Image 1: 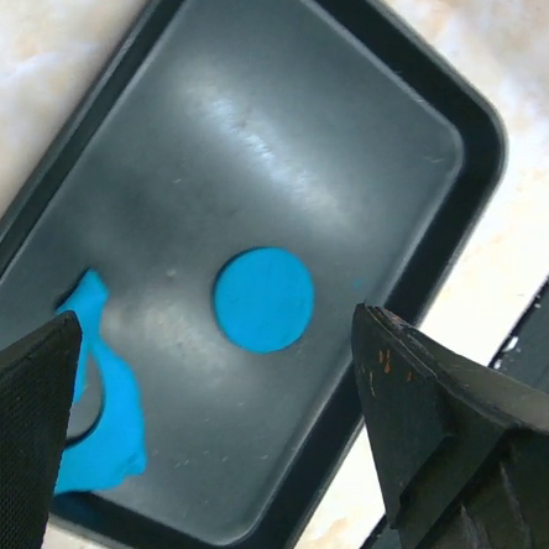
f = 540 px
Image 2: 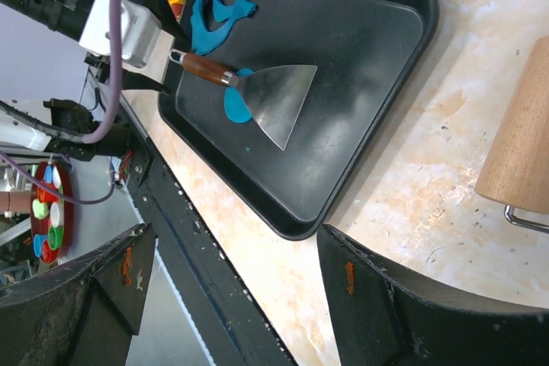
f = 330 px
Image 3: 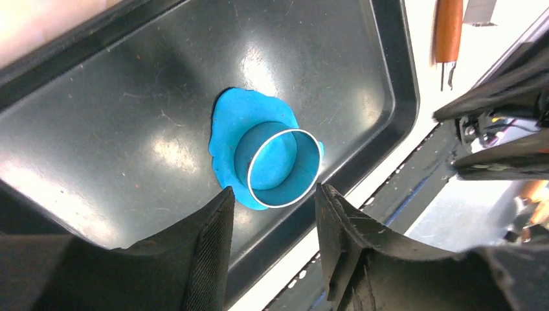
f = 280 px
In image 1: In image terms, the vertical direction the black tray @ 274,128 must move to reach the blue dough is down.
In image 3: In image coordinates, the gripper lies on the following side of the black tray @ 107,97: right.
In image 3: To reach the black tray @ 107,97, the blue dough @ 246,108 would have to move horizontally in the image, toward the left.
